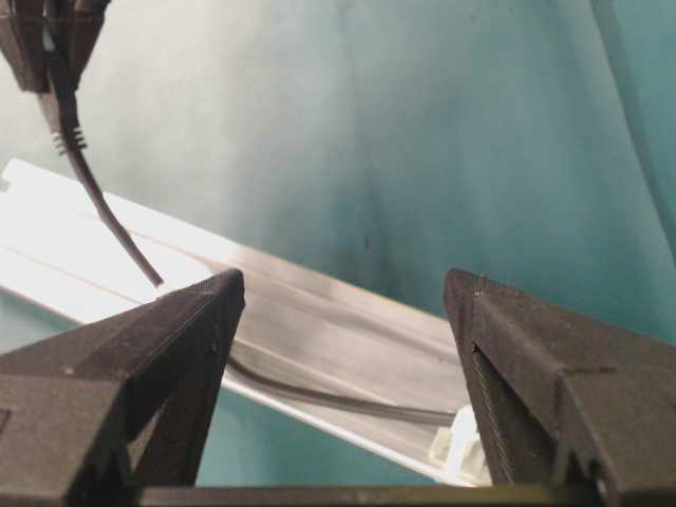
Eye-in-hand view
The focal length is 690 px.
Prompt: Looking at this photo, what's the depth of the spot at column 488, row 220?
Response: 331 mm

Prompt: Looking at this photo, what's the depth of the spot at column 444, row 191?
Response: 340 mm

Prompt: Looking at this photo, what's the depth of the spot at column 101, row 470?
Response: 84 mm

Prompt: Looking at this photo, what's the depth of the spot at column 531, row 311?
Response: 117 mm

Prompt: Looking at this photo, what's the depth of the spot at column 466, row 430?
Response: 235 mm

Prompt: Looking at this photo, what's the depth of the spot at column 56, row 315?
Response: 344 mm

